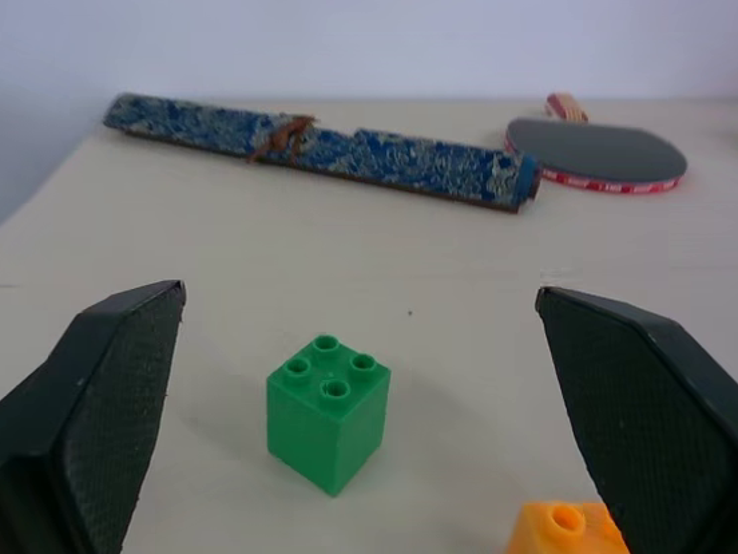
### Can I get the width of the green cube? Report lengths in m.
About 0.045 metres.

